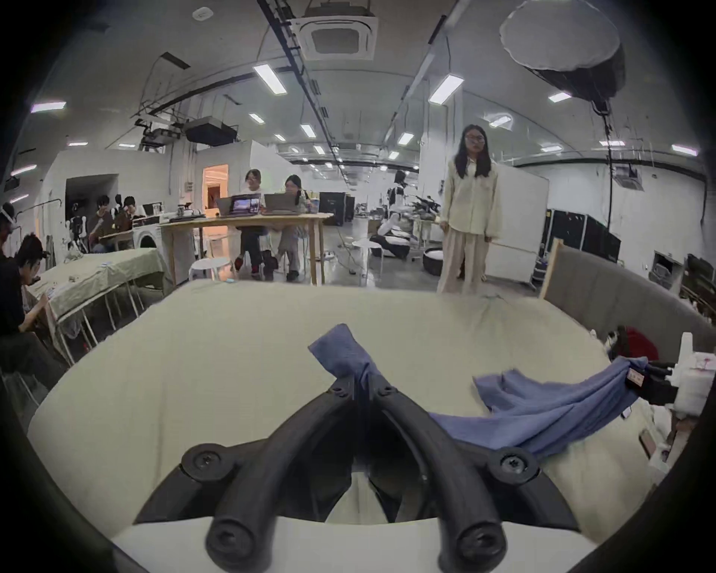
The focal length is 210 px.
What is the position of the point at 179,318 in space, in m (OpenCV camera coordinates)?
(-0.618, 0.108, 0.558)

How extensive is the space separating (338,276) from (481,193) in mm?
1781

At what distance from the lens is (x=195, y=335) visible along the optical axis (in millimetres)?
491

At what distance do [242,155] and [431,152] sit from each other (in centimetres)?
555.8

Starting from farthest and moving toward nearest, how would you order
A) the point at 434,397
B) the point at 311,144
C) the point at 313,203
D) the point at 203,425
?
the point at 311,144 → the point at 313,203 → the point at 434,397 → the point at 203,425

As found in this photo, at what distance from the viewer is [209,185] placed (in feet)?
17.75

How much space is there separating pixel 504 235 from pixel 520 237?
299 millimetres

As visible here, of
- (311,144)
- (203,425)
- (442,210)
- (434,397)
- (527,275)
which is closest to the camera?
(203,425)

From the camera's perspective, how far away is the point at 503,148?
523.4 centimetres

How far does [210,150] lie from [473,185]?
773.6cm

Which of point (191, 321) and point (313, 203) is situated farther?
point (313, 203)

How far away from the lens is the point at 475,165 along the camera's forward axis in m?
1.23

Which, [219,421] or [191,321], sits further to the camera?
[191,321]

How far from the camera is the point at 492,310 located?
31.39 inches

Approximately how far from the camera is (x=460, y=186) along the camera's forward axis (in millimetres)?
1326

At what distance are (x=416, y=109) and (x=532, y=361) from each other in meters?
7.20

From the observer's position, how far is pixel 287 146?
6.41 meters

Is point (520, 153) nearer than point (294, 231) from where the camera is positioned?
No

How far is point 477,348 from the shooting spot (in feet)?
1.80

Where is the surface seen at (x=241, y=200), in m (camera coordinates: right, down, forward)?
(-1.085, -0.801, 1.666)

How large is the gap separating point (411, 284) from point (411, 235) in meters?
1.73

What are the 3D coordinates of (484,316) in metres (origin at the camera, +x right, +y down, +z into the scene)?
(0.497, 0.117, 0.738)

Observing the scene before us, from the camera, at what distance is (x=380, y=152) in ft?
22.11
